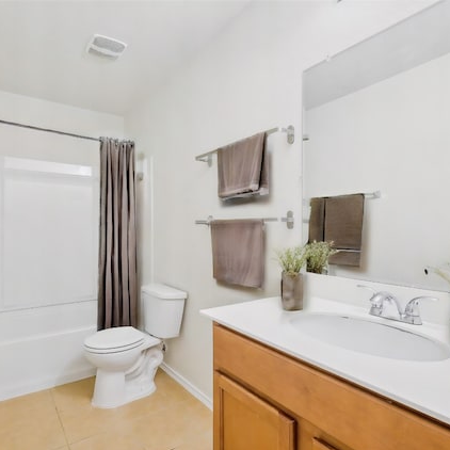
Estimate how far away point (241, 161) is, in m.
1.652
